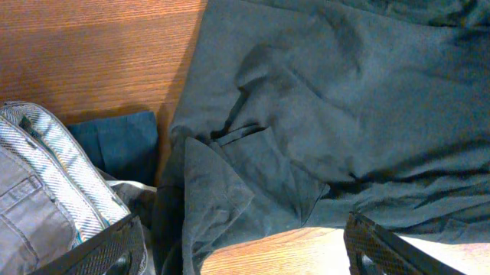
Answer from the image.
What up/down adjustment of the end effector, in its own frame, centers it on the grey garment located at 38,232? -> 78 mm down
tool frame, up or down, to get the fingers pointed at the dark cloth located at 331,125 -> down
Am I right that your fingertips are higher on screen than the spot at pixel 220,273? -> yes
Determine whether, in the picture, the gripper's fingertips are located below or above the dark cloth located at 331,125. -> below
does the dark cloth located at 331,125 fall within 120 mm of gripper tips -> no
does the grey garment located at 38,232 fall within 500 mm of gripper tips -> yes
